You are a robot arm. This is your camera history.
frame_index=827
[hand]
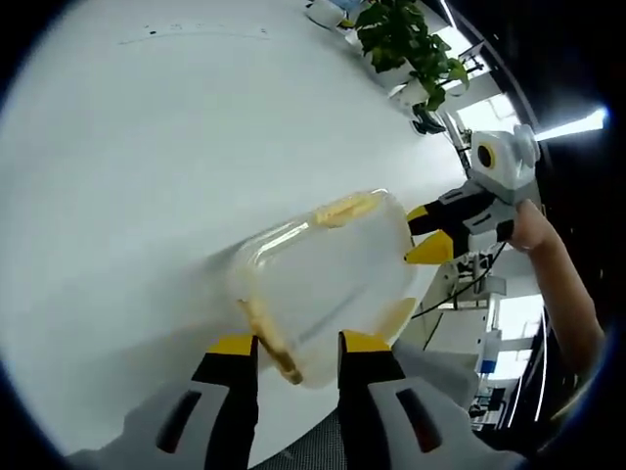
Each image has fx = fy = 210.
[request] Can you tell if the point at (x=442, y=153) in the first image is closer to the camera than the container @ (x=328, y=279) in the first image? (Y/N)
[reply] N.
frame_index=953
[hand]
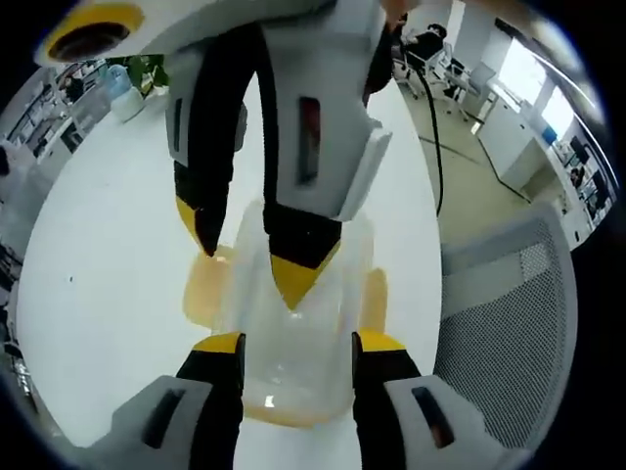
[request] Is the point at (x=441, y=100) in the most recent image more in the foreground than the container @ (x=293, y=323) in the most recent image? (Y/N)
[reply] N.
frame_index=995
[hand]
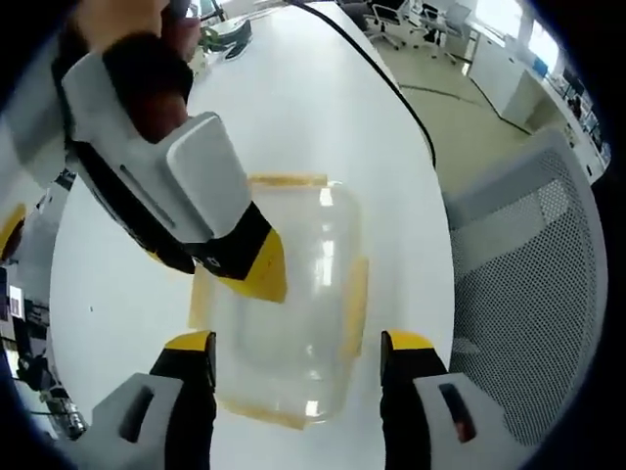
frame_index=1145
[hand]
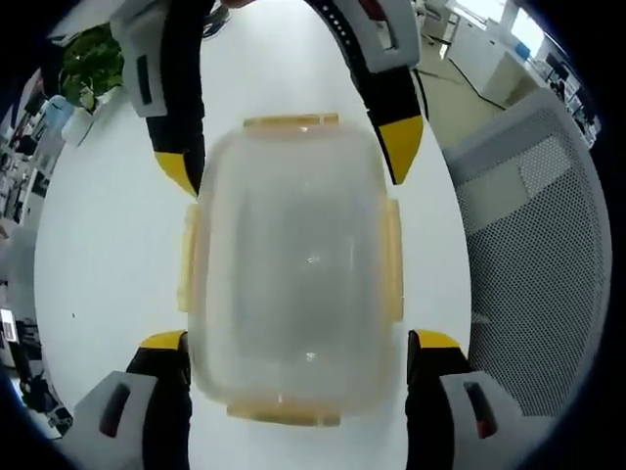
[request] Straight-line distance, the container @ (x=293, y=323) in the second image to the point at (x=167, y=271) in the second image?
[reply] Best guess: 168 millimeters.
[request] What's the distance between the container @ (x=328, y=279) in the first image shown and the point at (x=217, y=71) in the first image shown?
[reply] Somewhere around 287 millimeters.
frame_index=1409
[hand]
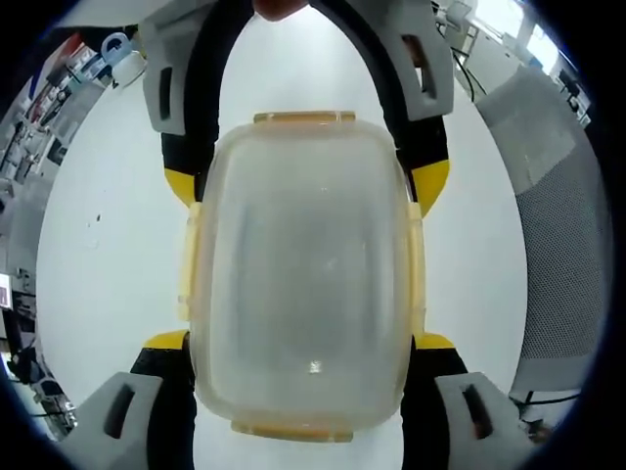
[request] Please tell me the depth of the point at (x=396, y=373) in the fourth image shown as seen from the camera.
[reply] Approximately 144 millimeters.
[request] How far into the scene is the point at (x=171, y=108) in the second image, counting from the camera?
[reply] It's roughly 70 millimeters from the lens.
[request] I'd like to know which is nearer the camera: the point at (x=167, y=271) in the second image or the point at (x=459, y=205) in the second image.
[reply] I'd say the point at (x=167, y=271) in the second image.
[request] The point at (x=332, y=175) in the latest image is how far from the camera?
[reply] The point at (x=332, y=175) in the latest image sits about 144 millimeters away.
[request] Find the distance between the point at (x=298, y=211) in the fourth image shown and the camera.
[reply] Looks like 171 millimeters.
